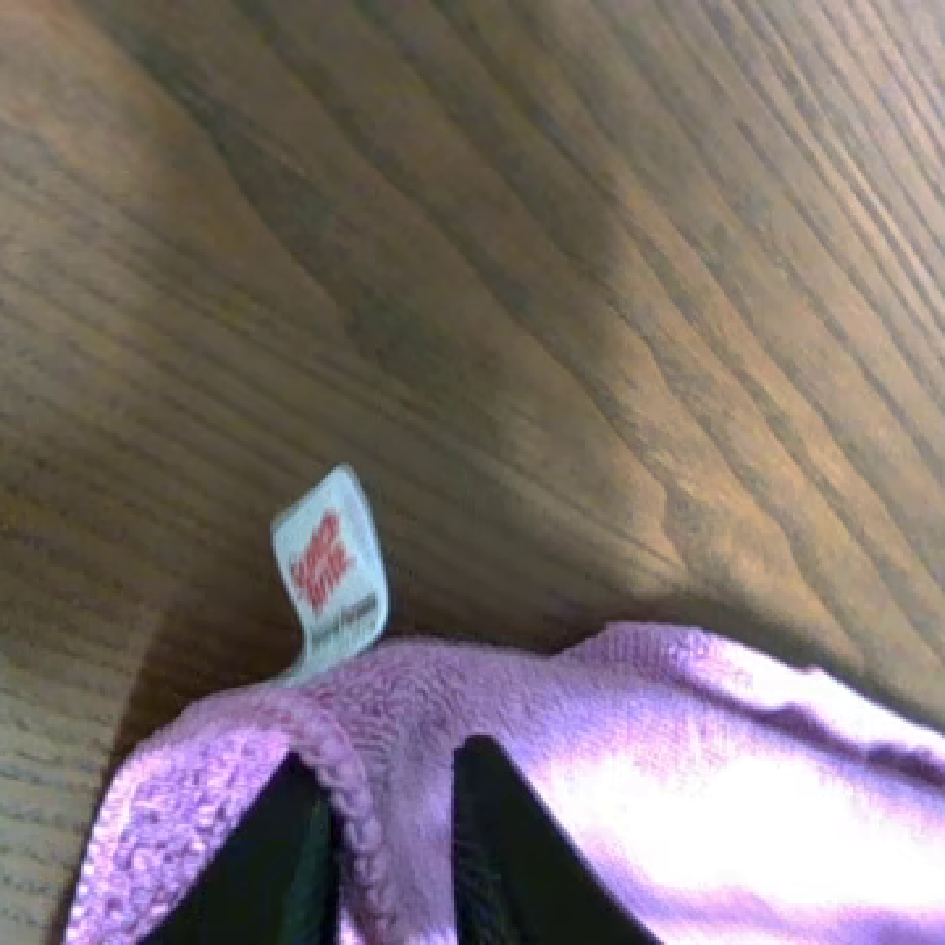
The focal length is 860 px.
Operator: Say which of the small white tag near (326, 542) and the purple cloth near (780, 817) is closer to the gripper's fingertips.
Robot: The small white tag sits closer.
